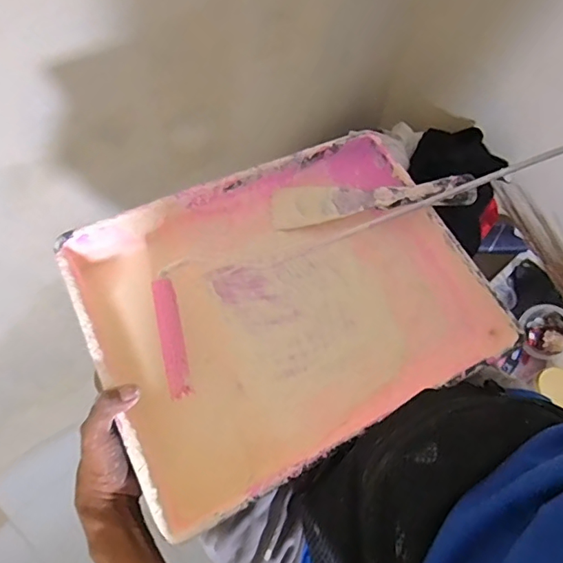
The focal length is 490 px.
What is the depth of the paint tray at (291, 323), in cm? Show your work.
Edge pixels: (79, 320), (470, 176)
Actual size parallel to the image plane ≈ 39.7 cm
Size in pixels = sqrt((470 - 79)^2 + (320 - 176)^2) = 417 px
Depth = focal length * actual size / size in pixels = 490 * 39.7 / 417 = 46.6 cm
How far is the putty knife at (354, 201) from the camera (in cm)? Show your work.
Edge pixels: (272, 218), (473, 193)
Actual size parallel to the image plane ≈ 21.0 cm
Size in pixels = sqrt((473 - 272)^2 + (218 - 193)^2) = 203 px
Depth = focal length * actual size / size in pixels = 490 * 21.0 / 203 = 50.7 cm
